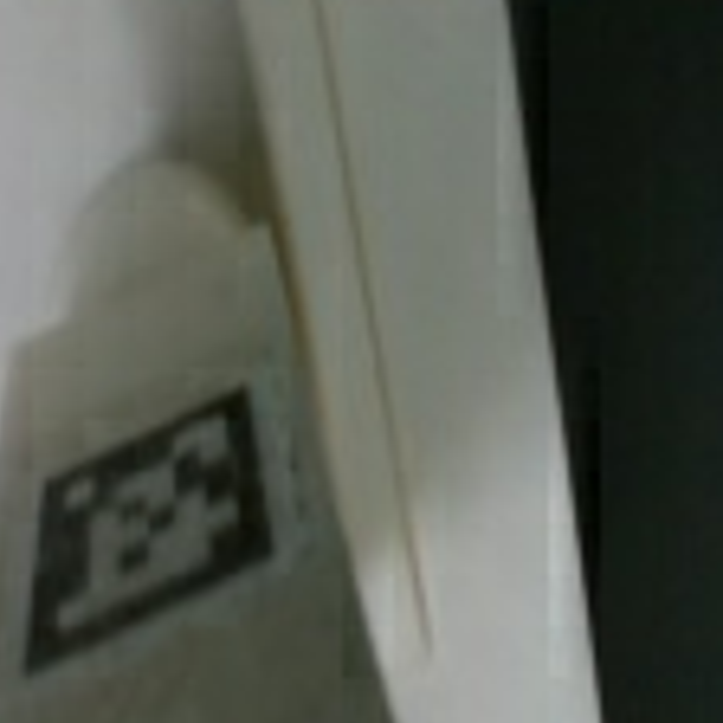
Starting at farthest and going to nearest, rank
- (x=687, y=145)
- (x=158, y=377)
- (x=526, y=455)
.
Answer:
(x=687, y=145), (x=526, y=455), (x=158, y=377)

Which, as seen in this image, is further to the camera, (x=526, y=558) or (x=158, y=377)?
(x=526, y=558)

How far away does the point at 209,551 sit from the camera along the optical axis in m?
0.081

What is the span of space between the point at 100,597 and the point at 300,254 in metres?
0.043

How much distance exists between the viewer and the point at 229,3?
0.132 m

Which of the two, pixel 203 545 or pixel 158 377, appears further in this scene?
pixel 158 377

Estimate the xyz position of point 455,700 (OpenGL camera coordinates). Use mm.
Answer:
(12, -24, -133)

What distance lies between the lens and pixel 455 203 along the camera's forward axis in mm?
119

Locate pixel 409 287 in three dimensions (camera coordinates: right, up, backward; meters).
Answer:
(0.006, 0.005, -0.120)

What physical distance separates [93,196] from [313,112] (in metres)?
0.037

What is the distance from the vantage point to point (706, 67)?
0.510 ft

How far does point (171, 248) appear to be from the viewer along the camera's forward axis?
0.125 m

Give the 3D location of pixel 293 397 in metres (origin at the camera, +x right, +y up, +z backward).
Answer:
(-0.006, -0.002, -0.093)

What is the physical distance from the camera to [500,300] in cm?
12.3

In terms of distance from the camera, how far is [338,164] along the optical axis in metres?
0.115

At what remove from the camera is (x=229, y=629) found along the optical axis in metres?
0.075

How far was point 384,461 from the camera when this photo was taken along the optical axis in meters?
0.124

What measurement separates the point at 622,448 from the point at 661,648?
0.023 m

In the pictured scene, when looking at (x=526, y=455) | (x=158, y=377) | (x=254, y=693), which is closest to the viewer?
(x=254, y=693)

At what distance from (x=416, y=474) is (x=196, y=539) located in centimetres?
4.7

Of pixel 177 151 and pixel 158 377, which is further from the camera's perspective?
pixel 177 151

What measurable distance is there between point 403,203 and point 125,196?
0.126ft

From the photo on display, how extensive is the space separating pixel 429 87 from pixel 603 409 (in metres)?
0.060
